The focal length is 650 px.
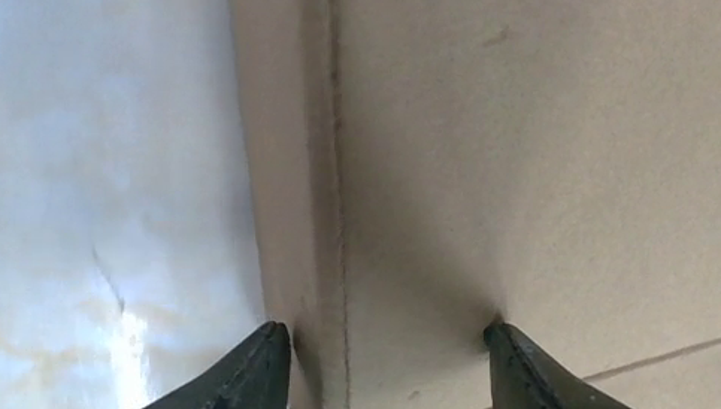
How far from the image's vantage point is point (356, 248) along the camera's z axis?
0.123m

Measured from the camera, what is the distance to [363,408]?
0.140 meters

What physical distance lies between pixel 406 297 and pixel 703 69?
0.260ft

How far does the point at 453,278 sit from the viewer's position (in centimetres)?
13.4

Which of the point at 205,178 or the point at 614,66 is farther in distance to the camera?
the point at 205,178

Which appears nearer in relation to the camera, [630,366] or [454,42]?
[454,42]

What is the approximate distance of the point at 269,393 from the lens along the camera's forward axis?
0.400ft

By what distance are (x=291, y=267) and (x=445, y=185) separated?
1.54 inches

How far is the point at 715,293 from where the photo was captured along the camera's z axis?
0.552 feet

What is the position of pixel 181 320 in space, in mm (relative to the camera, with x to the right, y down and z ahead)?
(-50, 32, 180)

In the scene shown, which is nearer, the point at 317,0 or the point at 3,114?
the point at 317,0

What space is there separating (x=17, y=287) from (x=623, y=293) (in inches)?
5.87

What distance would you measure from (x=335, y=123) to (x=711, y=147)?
92mm

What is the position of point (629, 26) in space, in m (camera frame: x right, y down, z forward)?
(0.052, -0.034, 0.124)

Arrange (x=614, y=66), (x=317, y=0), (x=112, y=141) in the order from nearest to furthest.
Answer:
(x=317, y=0) < (x=614, y=66) < (x=112, y=141)

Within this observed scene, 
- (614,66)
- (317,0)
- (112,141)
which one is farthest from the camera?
(112,141)

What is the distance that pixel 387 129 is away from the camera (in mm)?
115

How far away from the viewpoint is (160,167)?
156 mm

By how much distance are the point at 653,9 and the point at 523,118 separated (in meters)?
0.033

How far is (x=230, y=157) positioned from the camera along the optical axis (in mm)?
161

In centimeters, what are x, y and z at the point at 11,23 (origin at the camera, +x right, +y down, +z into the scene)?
(-6.9, -3.5, 13.2)

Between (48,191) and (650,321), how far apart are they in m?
0.151

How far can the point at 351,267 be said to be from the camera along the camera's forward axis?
12.4 centimetres
